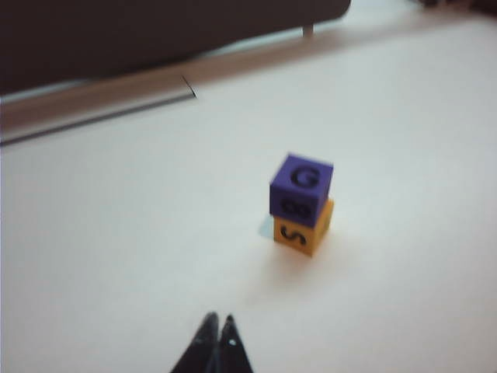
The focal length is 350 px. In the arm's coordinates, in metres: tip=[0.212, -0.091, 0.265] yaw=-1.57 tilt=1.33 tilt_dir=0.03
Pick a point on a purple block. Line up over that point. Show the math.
Purple block: pixel (300, 184)
Spot straight below the gripper: below the image
Gap right in the image ~ 0.042 m
Gap up in the image ~ 0.210 m
Image right, in the arm's axes = (cos(yaw), sin(yaw)) = (cos(-1.57), sin(-1.57)) = (0.001, -1.000)
Image up, in the arm's axes = (-sin(yaw), cos(yaw)) = (1.000, 0.001)
Move = gap right * image right + gap up * image up = 0.042 * (0.001, -1.000) + 0.210 * (1.000, 0.001) = (0.210, -0.042) m
New position = tip + move = (0.212, -0.091) + (0.210, -0.042) = (0.422, -0.133) m
Length of the move = sqrt(0.210**2 + (-0.042)**2) = 0.214 m
Lined up already (within 0.02 m)? 0.214 >= 0.02, so no
